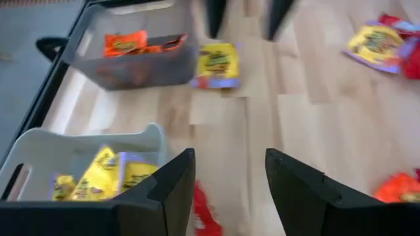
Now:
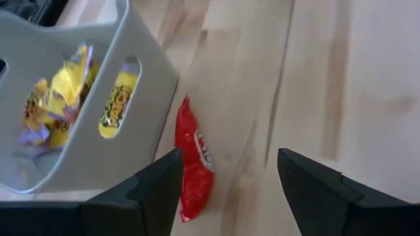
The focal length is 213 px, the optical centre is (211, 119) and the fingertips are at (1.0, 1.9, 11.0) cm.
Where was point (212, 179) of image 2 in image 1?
[221, 231]
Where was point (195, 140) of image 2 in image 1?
[208, 208]
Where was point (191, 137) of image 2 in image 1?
[205, 207]
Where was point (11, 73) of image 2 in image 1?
[34, 177]
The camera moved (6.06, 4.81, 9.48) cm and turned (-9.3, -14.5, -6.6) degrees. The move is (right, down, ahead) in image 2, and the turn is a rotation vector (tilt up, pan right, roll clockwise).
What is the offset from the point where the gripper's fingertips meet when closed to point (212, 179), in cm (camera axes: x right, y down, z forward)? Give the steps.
In image 1: (221, 231)
Lens distortion: small
Without the rotation = (221, 231) rotated by (9.3, 14.5, 6.6) degrees = (263, 196)
Shift in x = 263 - 212 = 51 px
Pixels from centre = 263 - 211 = 52 px
Depth = (focal length · move right - pixels from centre · move ahead) / shift = (213 · 6.06 - 52 · 9.48) / 51 = (1290.78 - 492.96) / 51 = 797.82 / 51 = 15.6 cm
Right of the camera = (x - centre x) · depth / focal length = (212 - 211) · 15.6 / 213 = 0.1 cm
Down from the camera = (y - centre y) · depth / focal length = (179 - 119) · 15.6 / 213 = 4.4 cm
From the fingertips = (right, down, depth) - fingertips = (0.1, 4.4, 15.6) - (1.0, 1.9, 11.0) = (-0.9, 2.5, 4.6) cm
Between the fingers? no
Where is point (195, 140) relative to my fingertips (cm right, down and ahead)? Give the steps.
In image 1: (208, 208)
Lens distortion: small
Without the rotation = (208, 208) rotated by (9.3, 14.5, 6.6) degrees = (253, 173)
Shift in x = 253 - 195 = 58 px
Pixels from centre = 253 - 211 = 42 px
Depth = (focal length · move right - pixels from centre · move ahead) / shift = (213 · 6.06 - 42 · 9.48) / 58 = (1290.78 - 398.16) / 58 = 892.62 / 58 = 15.4 cm
Right of the camera = (x - centre x) · depth / focal length = (195 - 211) · 15.4 / 213 = -1.2 cm
Down from the camera = (y - centre y) · depth / focal length = (140 - 119) · 15.4 / 213 = 1.5 cm
From the fingertips = (right, down, depth) - fingertips = (-1.2, 1.5, 15.4) - (1.0, 1.9, 11.0) = (-2.2, -0.4, 4.4) cm
Between the fingers? no
